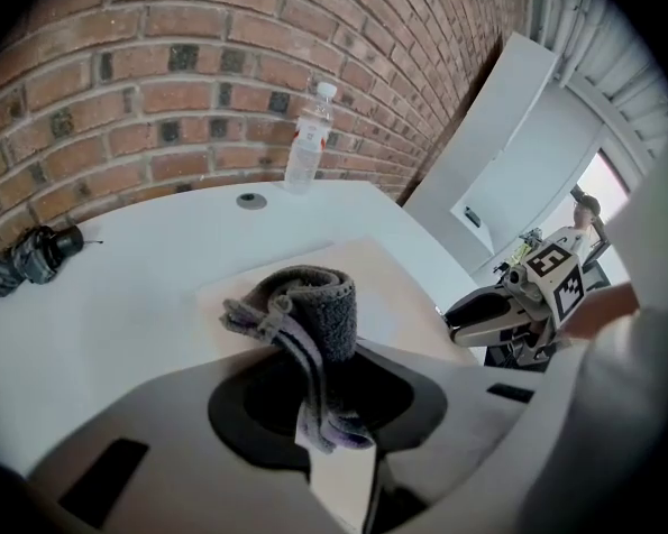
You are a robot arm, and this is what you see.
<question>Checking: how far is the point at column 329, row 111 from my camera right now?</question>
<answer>9.5 inches.</answer>
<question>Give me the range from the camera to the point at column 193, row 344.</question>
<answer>5.3 inches.</answer>
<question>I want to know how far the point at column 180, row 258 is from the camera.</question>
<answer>6.9 inches.</answer>
